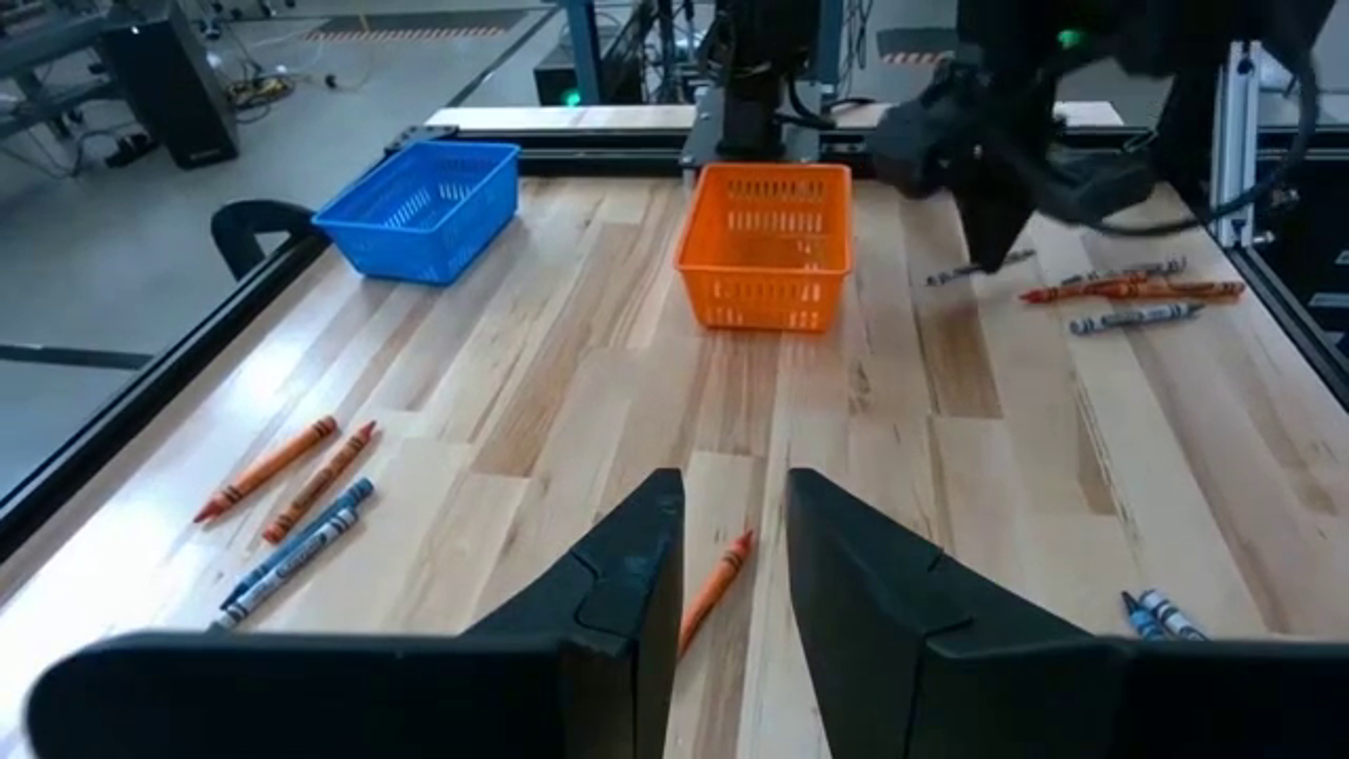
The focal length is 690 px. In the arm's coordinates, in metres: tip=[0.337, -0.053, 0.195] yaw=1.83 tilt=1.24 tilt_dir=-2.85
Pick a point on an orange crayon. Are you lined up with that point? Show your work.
Orange crayon: pixel (717, 587)
Spot straight below the gripper: below the image
Gap right in the image ≈ -0.008 m
Gap up in the image ≈ 0.118 m
Image right, in the arm's axes = (cos(yaw), sin(yaw)) = (cos(1.83), sin(1.83)) = (-0.256, 0.967)
Image up, in the arm's axes = (-sin(yaw), cos(yaw)) = (-0.967, -0.256)
Move = gap right * image right + gap up * image up = -0.008 * (-0.256, 0.967) + 0.118 * (-0.967, -0.256) = (-0.112, -0.038) m
Goal = tip + move = (0.337, -0.053) + (-0.112, -0.038) = (0.225, -0.091) m
Length of the move = sqrt((-0.112)^2 + (-0.038)^2) = 0.118 m
Lined up (within 0.02 m)? 0.118 >= 0.02, so no
